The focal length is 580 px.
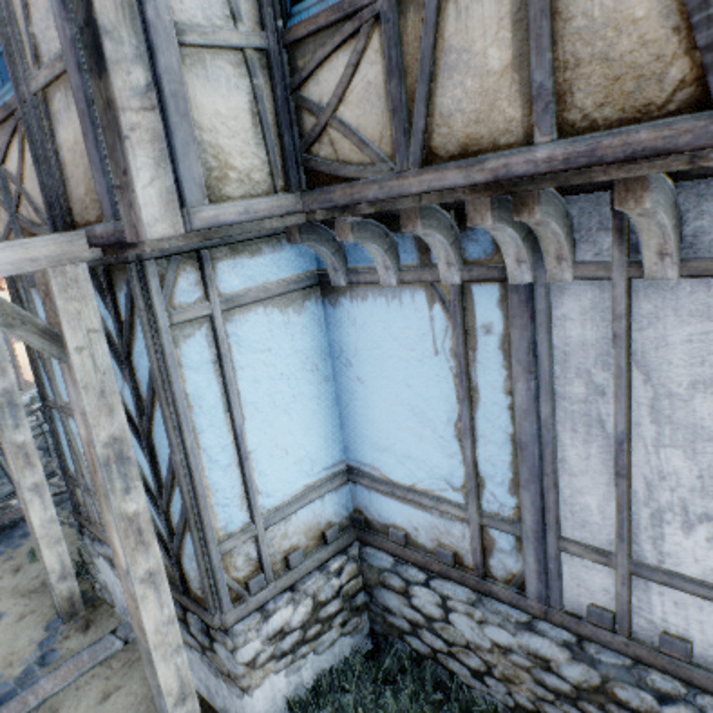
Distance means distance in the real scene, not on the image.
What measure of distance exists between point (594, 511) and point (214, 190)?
304 centimetres

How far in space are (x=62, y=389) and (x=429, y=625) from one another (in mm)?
4059

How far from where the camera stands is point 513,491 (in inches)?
162

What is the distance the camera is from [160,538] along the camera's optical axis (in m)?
4.71

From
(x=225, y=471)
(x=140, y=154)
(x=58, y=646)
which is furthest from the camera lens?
(x=58, y=646)

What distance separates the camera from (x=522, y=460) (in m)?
3.95

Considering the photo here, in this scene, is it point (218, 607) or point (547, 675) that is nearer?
point (547, 675)

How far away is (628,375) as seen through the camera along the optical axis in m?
3.36

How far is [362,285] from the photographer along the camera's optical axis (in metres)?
4.53

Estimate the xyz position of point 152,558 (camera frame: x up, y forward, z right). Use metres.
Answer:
(-1.47, 4.04, -1.49)

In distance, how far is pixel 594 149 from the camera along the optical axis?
8.41 feet

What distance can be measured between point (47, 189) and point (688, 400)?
13.5 feet

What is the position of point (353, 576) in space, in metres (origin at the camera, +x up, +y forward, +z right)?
(-1.98, 5.16, -0.04)

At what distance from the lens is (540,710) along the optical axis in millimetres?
4223

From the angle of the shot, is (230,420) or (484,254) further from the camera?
(230,420)

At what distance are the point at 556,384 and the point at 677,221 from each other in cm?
113

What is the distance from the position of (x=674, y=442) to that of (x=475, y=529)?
1.59 meters

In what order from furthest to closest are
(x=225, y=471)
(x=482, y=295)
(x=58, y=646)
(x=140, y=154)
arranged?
(x=58, y=646) → (x=225, y=471) → (x=482, y=295) → (x=140, y=154)

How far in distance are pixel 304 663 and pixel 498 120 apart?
431 cm

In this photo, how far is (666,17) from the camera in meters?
2.33

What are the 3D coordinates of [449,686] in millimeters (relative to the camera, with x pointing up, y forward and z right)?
(-2701, 4755, 739)

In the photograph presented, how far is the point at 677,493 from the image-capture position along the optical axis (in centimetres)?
338
